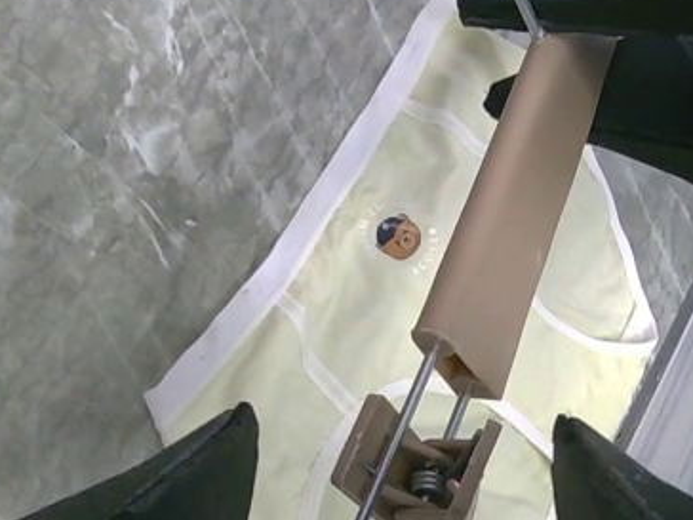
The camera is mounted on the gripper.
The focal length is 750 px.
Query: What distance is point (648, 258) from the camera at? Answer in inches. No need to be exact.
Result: It's roughly 18 inches from the lens.
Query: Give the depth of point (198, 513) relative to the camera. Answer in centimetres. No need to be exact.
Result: About 11 centimetres.
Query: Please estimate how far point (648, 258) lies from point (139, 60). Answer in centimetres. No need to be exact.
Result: Around 31 centimetres.
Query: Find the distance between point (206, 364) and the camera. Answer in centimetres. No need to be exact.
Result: Approximately 31 centimetres.
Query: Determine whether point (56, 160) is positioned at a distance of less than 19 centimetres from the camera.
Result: nope
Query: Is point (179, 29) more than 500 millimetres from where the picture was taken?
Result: nope
